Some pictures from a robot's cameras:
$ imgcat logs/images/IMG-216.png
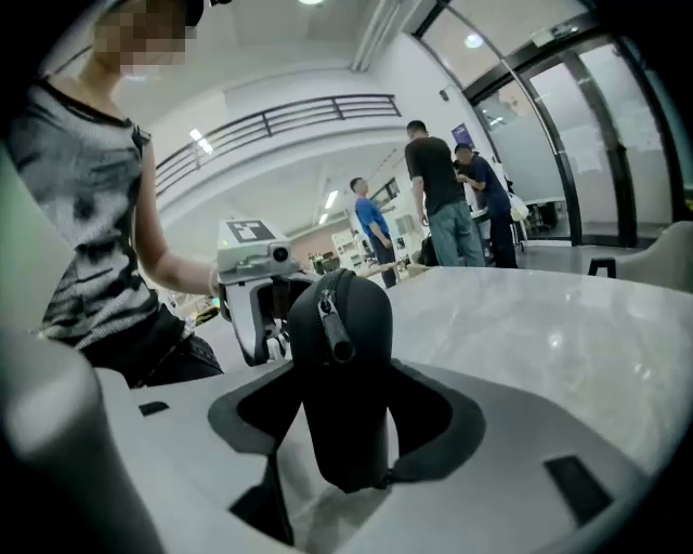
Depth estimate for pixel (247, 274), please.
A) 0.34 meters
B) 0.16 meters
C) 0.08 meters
B) 0.16 meters
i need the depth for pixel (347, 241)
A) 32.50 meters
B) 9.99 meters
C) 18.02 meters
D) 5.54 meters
D) 5.54 meters
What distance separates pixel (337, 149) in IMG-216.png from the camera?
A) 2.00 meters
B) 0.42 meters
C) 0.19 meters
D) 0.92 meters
A) 2.00 meters
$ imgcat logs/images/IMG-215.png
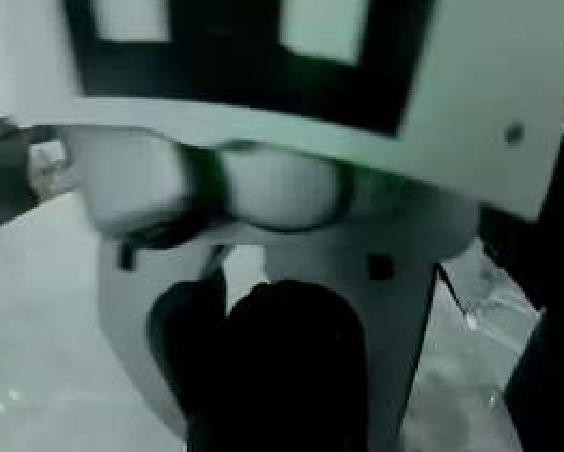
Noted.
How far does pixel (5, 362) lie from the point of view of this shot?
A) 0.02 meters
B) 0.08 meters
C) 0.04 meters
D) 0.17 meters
D) 0.17 meters
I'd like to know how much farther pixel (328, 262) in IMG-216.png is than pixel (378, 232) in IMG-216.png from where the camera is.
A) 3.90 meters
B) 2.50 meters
B) 2.50 meters
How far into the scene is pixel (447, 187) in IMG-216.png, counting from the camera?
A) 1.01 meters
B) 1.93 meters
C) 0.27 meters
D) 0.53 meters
A) 1.01 meters
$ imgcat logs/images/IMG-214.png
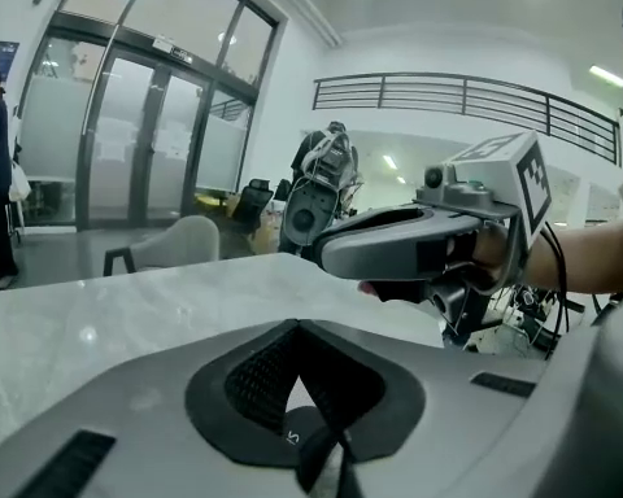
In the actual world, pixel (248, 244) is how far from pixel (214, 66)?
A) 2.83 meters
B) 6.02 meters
A) 2.83 meters
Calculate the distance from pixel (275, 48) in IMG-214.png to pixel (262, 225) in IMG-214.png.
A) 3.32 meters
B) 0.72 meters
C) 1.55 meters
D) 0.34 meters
A) 3.32 meters
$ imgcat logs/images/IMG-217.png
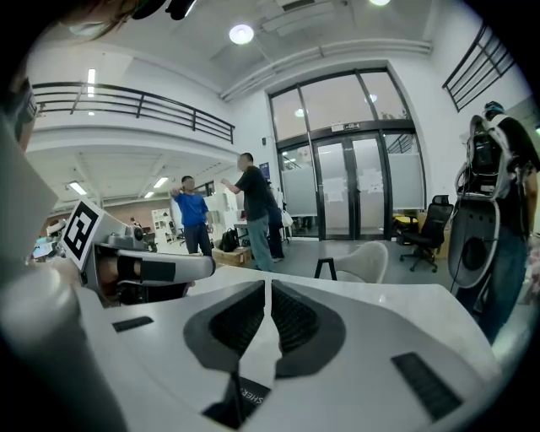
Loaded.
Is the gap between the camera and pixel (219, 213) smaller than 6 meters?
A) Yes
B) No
A) Yes
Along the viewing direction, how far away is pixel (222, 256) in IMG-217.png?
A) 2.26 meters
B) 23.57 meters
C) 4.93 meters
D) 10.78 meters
A) 2.26 meters
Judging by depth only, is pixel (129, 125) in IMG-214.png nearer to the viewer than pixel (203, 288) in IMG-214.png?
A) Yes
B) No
B) No
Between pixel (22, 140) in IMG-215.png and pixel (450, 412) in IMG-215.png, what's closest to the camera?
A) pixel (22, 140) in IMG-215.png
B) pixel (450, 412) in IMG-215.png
B) pixel (450, 412) in IMG-215.png
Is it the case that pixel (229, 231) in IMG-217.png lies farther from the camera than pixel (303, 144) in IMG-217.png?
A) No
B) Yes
A) No
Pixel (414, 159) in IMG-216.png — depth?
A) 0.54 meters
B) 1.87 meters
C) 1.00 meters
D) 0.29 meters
C) 1.00 meters
